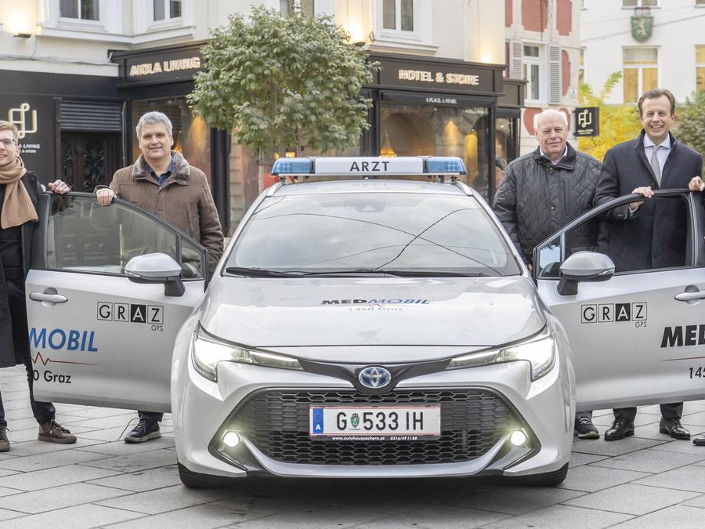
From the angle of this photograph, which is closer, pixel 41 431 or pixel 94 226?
pixel 41 431

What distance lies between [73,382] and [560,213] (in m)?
3.15

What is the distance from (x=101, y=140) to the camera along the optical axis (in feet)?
83.1

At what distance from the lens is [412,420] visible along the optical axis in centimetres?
527

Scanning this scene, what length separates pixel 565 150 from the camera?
317 inches

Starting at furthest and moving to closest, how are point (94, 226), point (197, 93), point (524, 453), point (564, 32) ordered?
point (564, 32)
point (197, 93)
point (94, 226)
point (524, 453)

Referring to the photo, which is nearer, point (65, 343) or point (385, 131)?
point (65, 343)

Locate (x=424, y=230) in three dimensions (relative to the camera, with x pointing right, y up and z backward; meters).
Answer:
(0.37, 0.17, -6.51)

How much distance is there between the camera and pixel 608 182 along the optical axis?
25.6 feet

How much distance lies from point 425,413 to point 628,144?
323 centimetres

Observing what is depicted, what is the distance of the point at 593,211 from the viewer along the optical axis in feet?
23.0

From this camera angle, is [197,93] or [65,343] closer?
[65,343]

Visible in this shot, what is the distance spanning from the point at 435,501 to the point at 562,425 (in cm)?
73

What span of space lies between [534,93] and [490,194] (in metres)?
6.23

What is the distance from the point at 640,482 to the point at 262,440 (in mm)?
2001

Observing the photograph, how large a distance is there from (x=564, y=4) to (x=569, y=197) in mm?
29086

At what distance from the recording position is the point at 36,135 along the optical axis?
77.1ft

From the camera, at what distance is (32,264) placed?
7241 mm

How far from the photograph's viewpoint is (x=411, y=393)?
5258mm

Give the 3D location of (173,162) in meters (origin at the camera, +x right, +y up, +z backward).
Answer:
(-1.13, 0.64, -8.01)

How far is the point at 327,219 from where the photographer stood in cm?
660

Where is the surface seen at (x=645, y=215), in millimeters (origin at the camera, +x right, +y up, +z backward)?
(1751, 295, -7591)

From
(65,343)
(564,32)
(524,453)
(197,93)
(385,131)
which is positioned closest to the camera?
(524,453)
